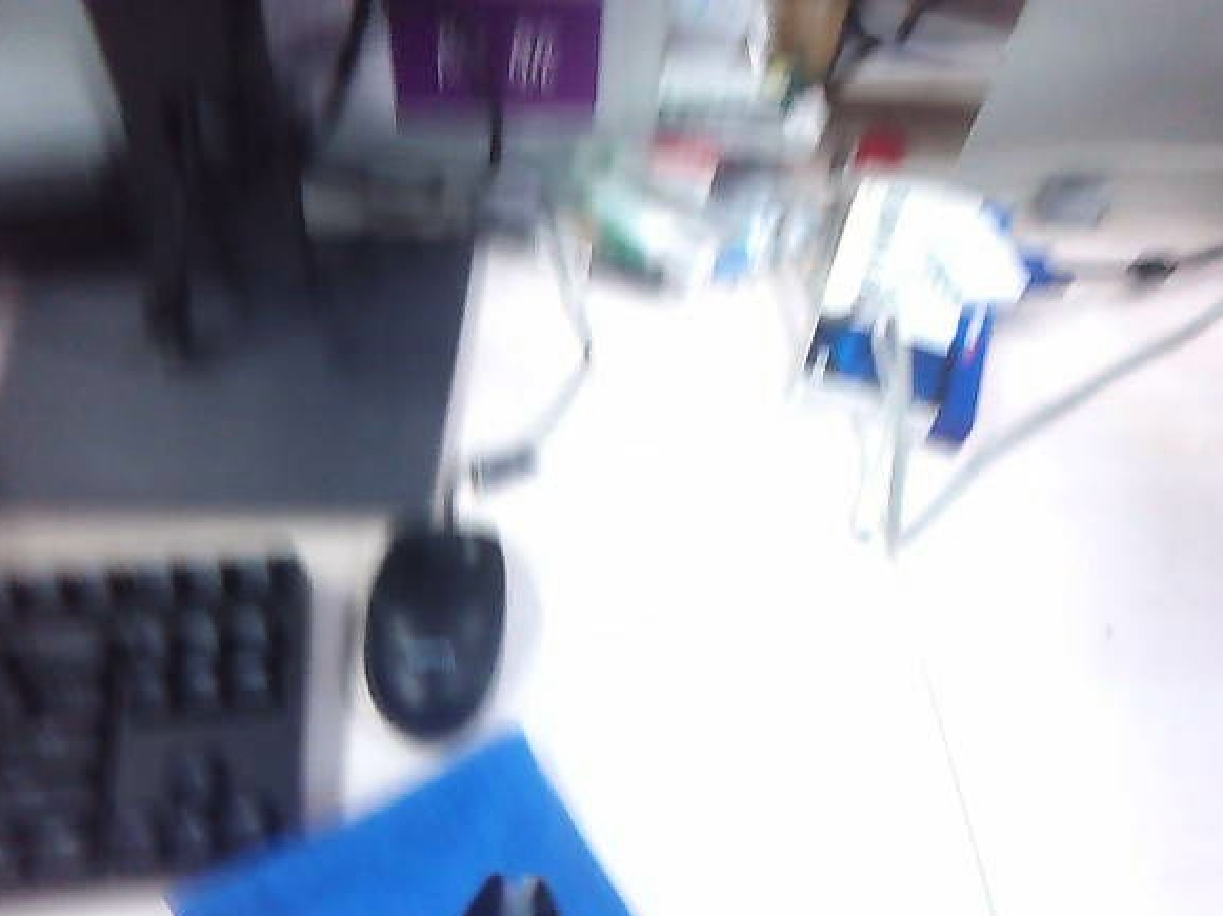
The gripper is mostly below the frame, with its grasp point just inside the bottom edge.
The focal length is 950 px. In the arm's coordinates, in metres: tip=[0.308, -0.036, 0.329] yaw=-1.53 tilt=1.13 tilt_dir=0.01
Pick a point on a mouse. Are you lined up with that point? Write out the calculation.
Mouse: at (436, 626)
Spot straight below the gripper: below the image
Error right in the image: about -0.050 m
Error up in the image: about 0.170 m
Image right, in the arm's axes = (cos(yaw), sin(yaw)) = (cos(-1.53), sin(-1.53)) = (0.041, -0.999)
Image up, in the arm's axes = (-sin(yaw), cos(yaw)) = (0.999, 0.041)
Move = error right * image right + error up * image up = -0.050 * (0.041, -0.999) + 0.170 * (0.999, 0.041) = (0.168, 0.057) m
Target = tip + move = (0.308, -0.036) + (0.168, 0.057) = (0.476, 0.021) m
Length of the move = sqrt(0.168^2 + 0.057^2) = 0.177 m
Lined up (within 0.02 m)? 0.177 >= 0.02, so no
